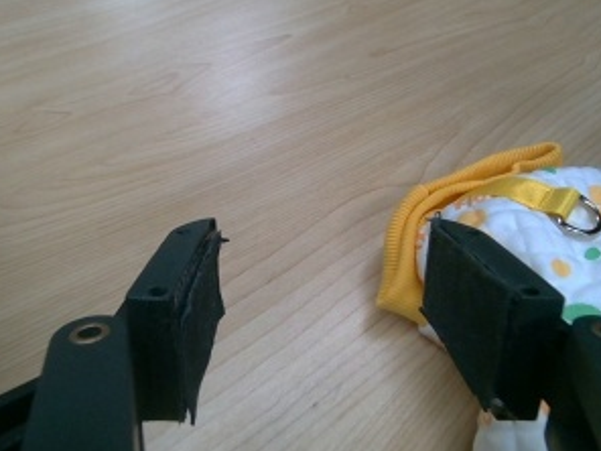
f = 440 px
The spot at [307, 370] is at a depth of 7.2 inches.
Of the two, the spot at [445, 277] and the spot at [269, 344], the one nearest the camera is the spot at [445, 277].
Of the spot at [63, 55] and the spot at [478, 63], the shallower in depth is the spot at [63, 55].
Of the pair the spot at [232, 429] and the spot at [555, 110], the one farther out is the spot at [555, 110].
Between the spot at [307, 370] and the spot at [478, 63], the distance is 10.7 inches.
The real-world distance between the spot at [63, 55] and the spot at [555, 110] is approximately 13.4 inches.
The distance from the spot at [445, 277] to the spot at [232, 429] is 4.5 inches.
